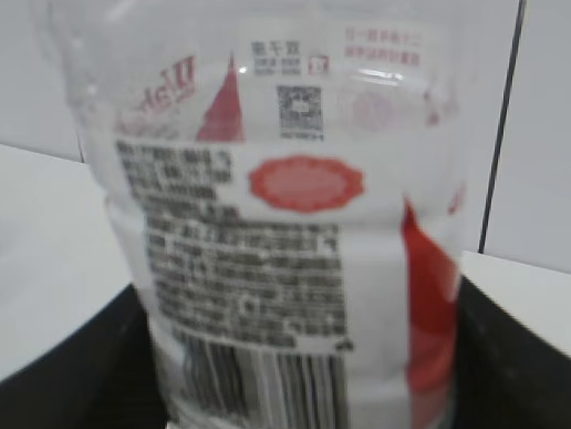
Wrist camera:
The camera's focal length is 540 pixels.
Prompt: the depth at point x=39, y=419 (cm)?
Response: 6.7 cm

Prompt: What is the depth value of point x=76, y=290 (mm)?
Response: 382 mm

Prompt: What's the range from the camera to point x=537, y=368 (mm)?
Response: 75 mm

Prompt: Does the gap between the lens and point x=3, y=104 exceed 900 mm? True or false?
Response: false

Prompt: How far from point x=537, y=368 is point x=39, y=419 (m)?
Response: 0.064 m

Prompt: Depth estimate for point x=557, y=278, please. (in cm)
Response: 39.8 cm

